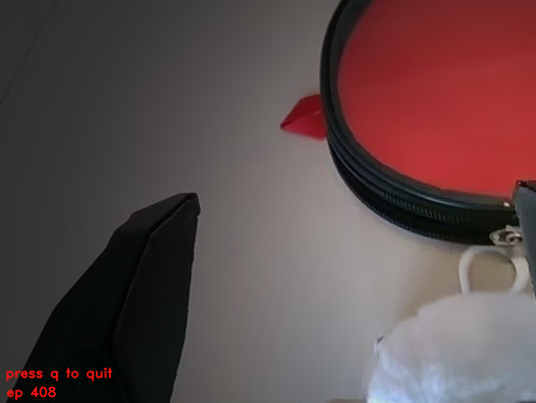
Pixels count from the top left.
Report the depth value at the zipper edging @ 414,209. around 223 mm
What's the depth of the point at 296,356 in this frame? around 229 mm
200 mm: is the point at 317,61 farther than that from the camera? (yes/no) yes
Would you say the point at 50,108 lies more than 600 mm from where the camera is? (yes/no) no
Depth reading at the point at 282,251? around 255 mm
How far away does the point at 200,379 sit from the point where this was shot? around 245 mm
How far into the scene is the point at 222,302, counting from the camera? around 257 mm
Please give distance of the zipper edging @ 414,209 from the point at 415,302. around 37 mm
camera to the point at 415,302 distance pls around 216 mm
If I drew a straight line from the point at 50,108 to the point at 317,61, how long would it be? around 199 mm
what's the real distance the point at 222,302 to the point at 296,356 around 46 mm
